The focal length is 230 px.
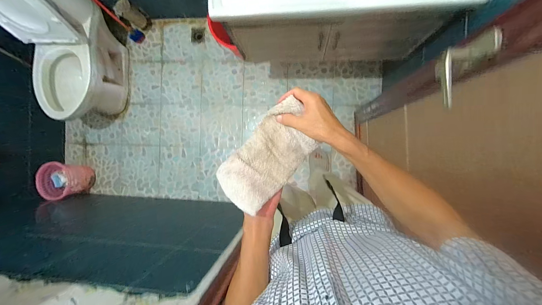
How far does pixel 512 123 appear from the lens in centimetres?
45.8

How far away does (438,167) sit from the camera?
2.117 feet

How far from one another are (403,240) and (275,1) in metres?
0.793

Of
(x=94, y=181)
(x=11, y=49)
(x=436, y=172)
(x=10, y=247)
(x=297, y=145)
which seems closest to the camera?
(x=297, y=145)

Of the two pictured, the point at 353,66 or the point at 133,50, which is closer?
the point at 353,66

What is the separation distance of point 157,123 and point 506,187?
176.8 centimetres

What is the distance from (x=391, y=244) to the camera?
34.4 centimetres

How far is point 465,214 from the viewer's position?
0.595 m

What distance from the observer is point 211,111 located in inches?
62.86

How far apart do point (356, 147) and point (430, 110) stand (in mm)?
385

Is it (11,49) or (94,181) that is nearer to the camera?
(11,49)

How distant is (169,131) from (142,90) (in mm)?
360

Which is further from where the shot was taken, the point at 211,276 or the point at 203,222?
the point at 203,222

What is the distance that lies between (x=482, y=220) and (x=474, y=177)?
0.349ft

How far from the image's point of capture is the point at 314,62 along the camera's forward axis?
5.016ft

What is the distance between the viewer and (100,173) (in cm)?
168.7

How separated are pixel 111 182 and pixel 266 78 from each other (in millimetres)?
1335

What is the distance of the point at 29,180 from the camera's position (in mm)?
1531

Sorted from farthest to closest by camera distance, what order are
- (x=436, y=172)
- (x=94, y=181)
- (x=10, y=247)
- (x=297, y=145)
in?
1. (x=94, y=181)
2. (x=10, y=247)
3. (x=436, y=172)
4. (x=297, y=145)

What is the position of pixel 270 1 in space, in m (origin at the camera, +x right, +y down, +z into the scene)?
(-0.003, -0.506, 0.771)

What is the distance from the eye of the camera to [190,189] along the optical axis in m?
1.591

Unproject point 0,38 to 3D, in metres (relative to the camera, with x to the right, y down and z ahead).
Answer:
(-1.495, -0.629, 1.268)

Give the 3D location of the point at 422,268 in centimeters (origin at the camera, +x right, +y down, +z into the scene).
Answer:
(18.3, 14.0, 27.9)
